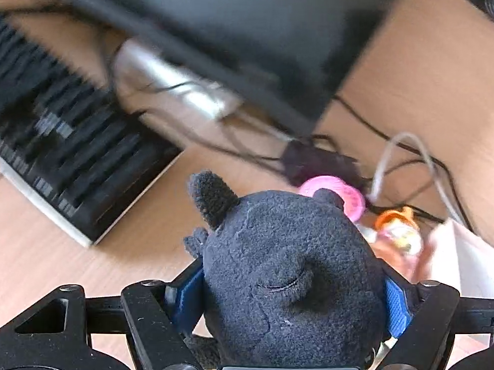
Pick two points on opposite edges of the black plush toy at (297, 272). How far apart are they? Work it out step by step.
Physical span ≈ 5.9 cm
Edges: (203, 268), (389, 276)
Span in pixels = sqrt((389 - 203)^2 + (276 - 268)^2) = 186 px
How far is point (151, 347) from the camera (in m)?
0.066
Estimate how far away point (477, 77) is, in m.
0.426
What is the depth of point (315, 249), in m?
0.108
